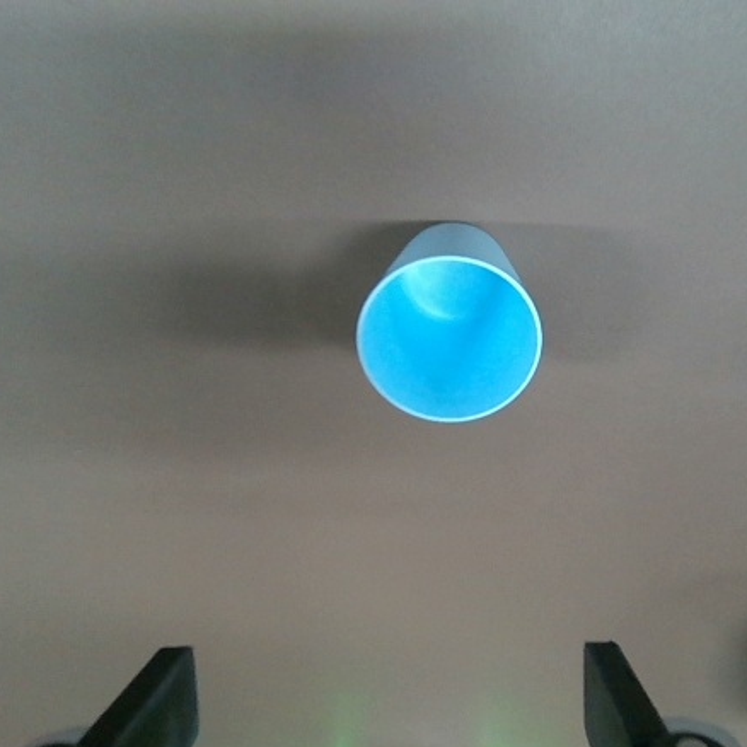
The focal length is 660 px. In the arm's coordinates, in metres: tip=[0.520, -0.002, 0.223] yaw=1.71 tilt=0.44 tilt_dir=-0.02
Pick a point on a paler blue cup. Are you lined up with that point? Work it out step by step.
Paler blue cup: at (449, 331)
Where the gripper would land: (441, 304)
Offset right in the image ≈ 0.004 m
Offset up in the image ≈ -0.014 m
Image right, in the arm's axes = (cos(yaw), sin(yaw)) = (cos(1.71), sin(1.71)) = (-0.139, 0.990)
Image up, in the arm's axes = (-sin(yaw), cos(yaw)) = (-0.990, -0.139)
Move = offset right · image right + offset up · image up = 0.004 · (-0.139, 0.990) + (-0.014) · (-0.990, -0.139) = (0.013, 0.006) m
Target = tip + move = (0.520, -0.002) + (0.013, 0.006) = (0.533, 0.004) m
Distance to move = √(0.013² + 0.006²) = 0.014 m
Lined up (within 0.02 m)? 0.014 < 0.02, so yes
